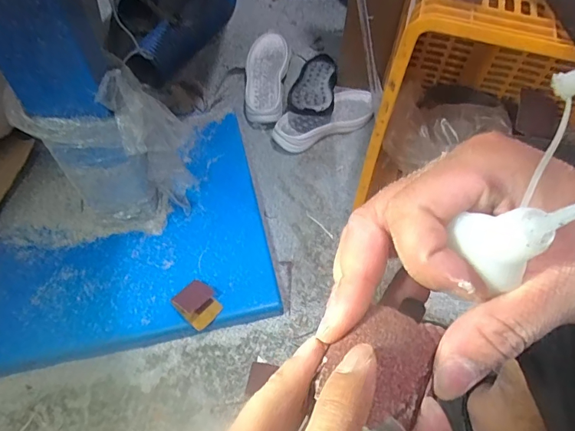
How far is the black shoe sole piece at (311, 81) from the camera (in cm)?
102.6
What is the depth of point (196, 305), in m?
0.726
